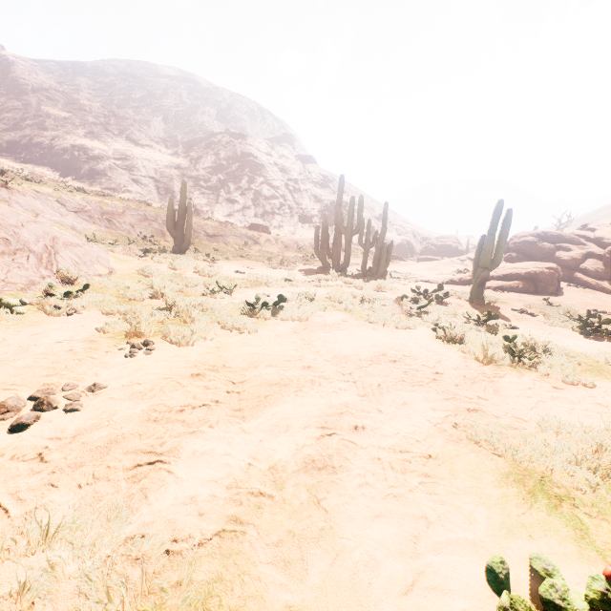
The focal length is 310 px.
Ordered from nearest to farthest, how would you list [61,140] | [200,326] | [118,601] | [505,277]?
[118,601]
[200,326]
[505,277]
[61,140]

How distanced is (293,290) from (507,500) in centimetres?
813

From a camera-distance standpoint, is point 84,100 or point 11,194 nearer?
point 11,194

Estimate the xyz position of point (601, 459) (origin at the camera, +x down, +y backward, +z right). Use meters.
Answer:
(1.31, -2.59, 2.51)

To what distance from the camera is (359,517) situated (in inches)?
73.9

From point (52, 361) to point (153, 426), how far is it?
2031 mm

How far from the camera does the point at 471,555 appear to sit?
171 cm

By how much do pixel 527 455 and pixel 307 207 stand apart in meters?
49.2

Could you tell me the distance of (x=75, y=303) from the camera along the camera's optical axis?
584 centimetres

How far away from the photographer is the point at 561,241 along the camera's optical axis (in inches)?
781

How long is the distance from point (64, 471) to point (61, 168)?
55.5 m

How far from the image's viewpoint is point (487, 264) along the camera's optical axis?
10547mm

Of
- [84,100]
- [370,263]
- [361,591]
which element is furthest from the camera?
[84,100]

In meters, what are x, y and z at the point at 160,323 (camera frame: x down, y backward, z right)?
(0.32, -5.47, -2.59)

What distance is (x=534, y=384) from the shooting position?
13.7ft

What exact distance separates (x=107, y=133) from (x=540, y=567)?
71.9 metres

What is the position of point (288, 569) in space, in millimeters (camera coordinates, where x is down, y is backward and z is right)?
(1344, -1556, -85)

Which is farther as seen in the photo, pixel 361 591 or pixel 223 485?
pixel 223 485

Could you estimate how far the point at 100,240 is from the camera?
16.3 metres

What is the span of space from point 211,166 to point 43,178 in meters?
25.9

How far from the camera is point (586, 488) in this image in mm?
2213

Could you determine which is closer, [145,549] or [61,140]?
[145,549]

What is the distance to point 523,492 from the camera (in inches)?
86.7
